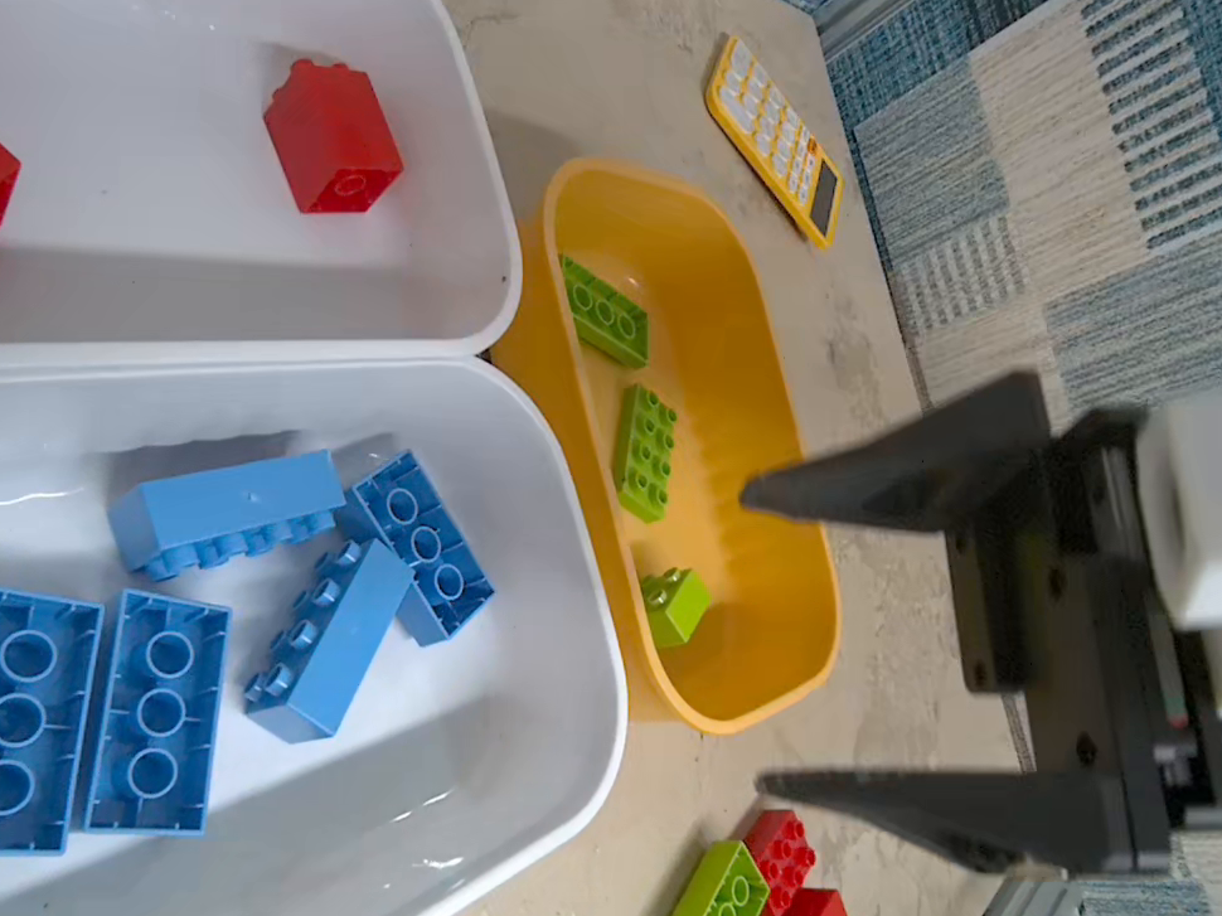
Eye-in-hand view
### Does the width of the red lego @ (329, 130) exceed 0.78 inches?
yes

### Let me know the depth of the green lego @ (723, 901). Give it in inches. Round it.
16

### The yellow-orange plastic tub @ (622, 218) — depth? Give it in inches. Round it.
17

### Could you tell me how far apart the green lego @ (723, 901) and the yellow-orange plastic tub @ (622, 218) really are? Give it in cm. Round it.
32

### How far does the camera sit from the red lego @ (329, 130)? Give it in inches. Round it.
12

